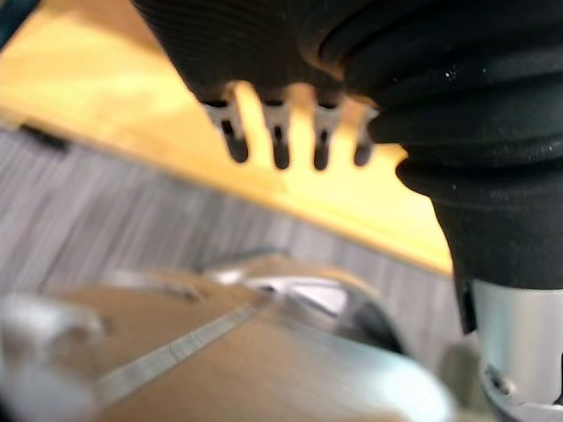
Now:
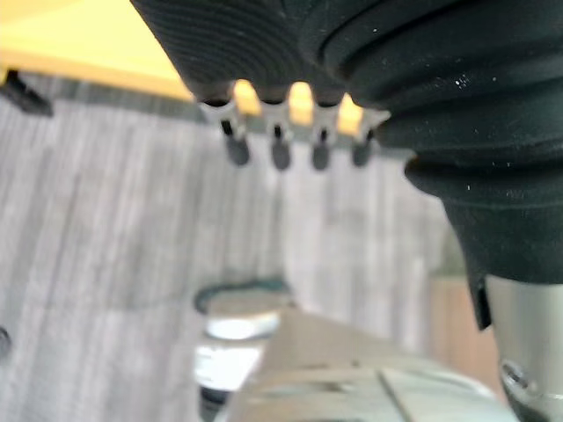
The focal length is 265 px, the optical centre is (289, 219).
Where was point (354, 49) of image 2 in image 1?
on the gripper
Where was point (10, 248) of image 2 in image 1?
out of view
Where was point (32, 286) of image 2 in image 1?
out of view
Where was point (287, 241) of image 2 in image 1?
hidden
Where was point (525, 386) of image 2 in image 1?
on the gripper
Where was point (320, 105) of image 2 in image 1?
on the gripper
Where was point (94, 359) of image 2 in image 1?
out of view
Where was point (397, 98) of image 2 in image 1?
on the gripper
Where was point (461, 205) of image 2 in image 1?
on the gripper
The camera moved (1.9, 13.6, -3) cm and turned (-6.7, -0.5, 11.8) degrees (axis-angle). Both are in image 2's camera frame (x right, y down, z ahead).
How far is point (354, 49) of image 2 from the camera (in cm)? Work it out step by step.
Same point in image 1: it moves with the camera, so can't triangulate
Depth by eye ≈ 6.2 cm
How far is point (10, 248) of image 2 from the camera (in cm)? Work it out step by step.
Same point in image 1: out of view, so can't triangulate
Depth by eye ≈ 45.9 cm
